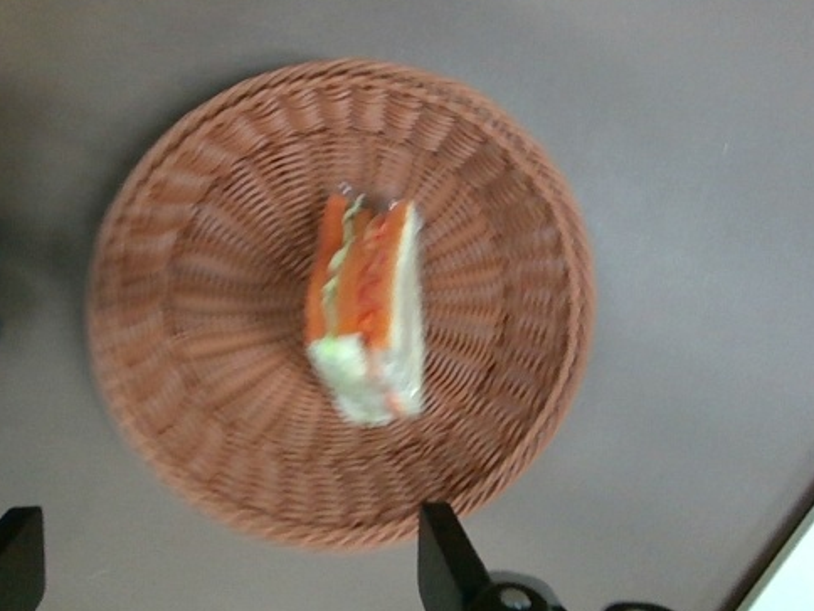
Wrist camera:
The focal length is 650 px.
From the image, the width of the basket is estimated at 289 millimeters.
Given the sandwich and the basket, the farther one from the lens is the basket.
